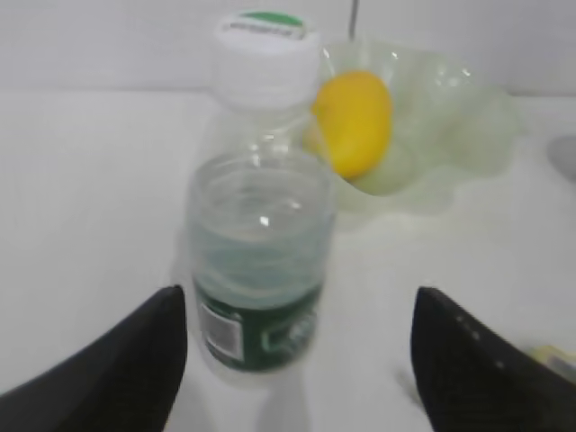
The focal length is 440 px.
The distance from the camera to the bottle located at 263,207 is 149 millimeters.
In the photo, the bottle located at 263,207 is found to the left of the gripper.
